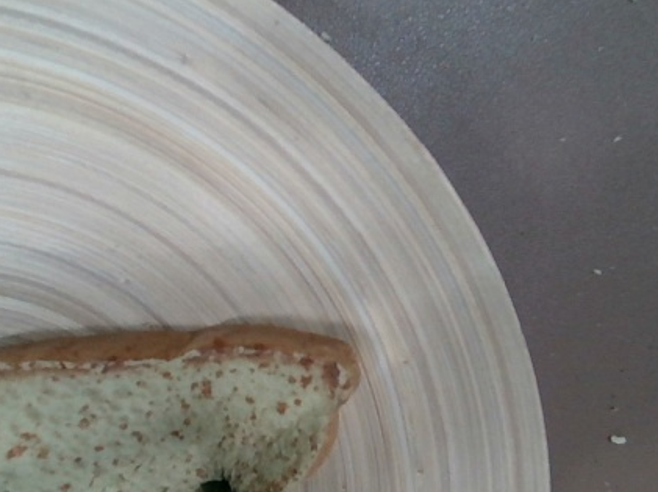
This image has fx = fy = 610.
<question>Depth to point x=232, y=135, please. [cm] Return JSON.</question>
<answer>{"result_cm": 13.0}</answer>
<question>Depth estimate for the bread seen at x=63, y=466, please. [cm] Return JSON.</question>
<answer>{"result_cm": 14.0}</answer>
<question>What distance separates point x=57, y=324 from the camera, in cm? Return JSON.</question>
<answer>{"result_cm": 14.6}</answer>
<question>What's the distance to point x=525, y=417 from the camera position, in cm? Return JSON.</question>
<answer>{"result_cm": 14.2}</answer>
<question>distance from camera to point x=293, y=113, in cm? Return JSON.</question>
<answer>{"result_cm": 12.8}</answer>
